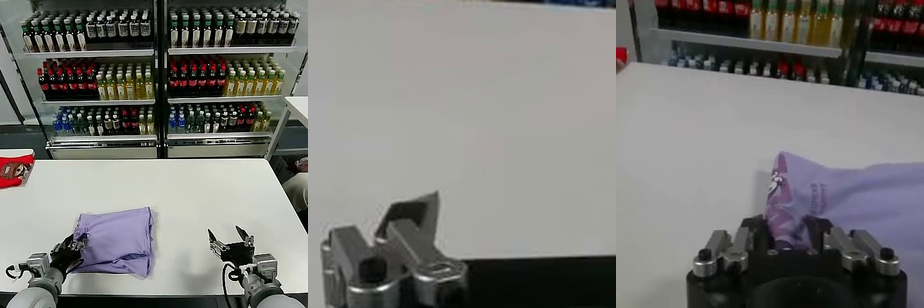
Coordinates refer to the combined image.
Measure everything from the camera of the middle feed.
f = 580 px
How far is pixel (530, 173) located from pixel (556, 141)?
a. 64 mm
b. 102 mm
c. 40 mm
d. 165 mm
c
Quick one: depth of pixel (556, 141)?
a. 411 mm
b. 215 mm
a
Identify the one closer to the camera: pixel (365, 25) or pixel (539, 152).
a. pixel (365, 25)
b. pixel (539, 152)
b
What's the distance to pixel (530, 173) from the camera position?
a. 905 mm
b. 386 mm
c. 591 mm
b
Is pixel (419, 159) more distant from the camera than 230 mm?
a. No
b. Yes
b
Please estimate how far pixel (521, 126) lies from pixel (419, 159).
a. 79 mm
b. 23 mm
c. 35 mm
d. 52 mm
a
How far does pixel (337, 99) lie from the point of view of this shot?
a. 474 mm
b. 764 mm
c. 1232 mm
a
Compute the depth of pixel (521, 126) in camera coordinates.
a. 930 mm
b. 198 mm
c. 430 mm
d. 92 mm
c
